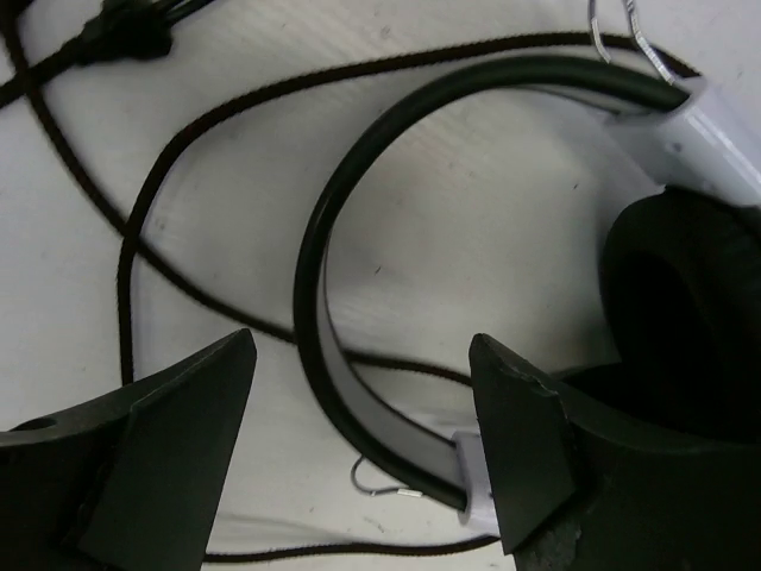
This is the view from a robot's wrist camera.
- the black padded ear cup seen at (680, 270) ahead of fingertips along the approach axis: 1.6 cm.
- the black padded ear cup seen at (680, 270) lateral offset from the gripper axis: Right 10.1 cm.
